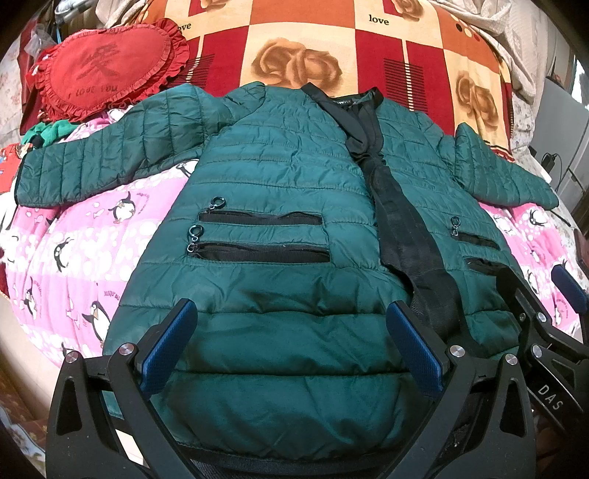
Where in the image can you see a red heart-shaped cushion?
(107, 70)

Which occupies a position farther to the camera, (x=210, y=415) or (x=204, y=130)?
(x=204, y=130)

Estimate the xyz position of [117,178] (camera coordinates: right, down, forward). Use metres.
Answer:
(-0.263, -0.095, 0.260)

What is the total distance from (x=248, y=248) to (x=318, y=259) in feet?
0.18

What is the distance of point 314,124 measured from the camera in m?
0.34

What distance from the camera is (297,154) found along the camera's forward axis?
277 millimetres

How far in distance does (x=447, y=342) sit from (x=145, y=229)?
289 millimetres

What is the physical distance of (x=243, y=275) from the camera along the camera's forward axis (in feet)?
0.51

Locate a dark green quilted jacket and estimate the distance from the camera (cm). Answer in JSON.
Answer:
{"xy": [279, 206], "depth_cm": 21.1}

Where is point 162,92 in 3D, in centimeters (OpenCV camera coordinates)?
(-22.2, -25.6, 28.1)

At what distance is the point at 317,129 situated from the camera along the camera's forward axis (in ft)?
1.11

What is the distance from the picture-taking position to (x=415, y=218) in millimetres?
214

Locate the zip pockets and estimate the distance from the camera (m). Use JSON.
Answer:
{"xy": [264, 254], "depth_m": 0.172}

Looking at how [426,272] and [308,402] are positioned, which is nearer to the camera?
[308,402]

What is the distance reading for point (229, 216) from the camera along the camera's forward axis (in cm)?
20.0

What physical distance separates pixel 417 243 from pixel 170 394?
224mm

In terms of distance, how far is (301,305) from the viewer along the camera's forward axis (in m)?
0.13

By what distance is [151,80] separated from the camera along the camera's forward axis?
1.220ft

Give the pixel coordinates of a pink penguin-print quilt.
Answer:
(74, 243)

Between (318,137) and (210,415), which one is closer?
(210,415)

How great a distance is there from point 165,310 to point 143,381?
0.274 feet
